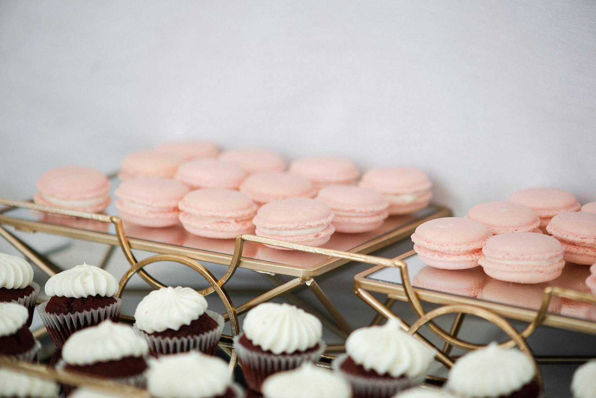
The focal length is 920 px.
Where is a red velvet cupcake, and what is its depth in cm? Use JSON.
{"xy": [276, 341], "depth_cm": 47.6}
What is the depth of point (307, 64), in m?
0.72
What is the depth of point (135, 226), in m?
0.63
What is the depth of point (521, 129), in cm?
62.8
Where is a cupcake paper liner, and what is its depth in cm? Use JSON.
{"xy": [269, 362], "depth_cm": 47.7}
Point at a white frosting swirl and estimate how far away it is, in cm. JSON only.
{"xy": [389, 350], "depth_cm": 45.3}
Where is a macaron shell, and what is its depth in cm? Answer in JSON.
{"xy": [293, 214], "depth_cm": 56.6}
